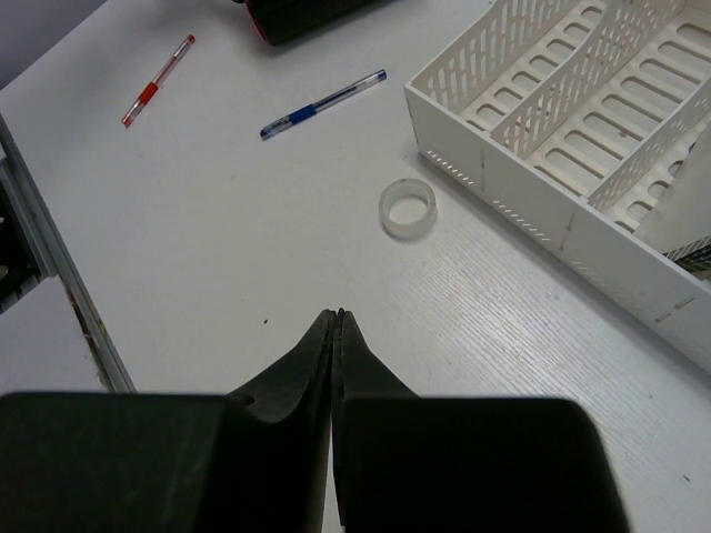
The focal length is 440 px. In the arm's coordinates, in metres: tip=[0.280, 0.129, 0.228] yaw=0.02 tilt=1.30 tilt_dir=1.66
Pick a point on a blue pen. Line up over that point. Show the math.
Blue pen: at (282, 124)
Going straight down, the gripper lands at: (418, 398)
Error right in the image ≈ -0.132 m
Error up in the image ≈ 0.292 m
Image right, in the arm's axes = (cos(yaw), sin(yaw)) = (cos(0.02), sin(0.02)) = (1.000, 0.020)
Image up, in the arm's axes = (-sin(yaw), cos(yaw)) = (-0.020, 1.000)
Move = error right × image right + error up × image up = -0.132 × (1.000, 0.020) + 0.292 × (-0.020, 1.000) = (-0.138, 0.289) m
Target = tip + move = (0.280, 0.129) + (-0.138, 0.289) = (0.142, 0.418) m
Length of the move = √((-0.138)² + 0.289²) = 0.320 m
Lined up already (within 0.02 m)? 0.320 ≥ 0.02, so no
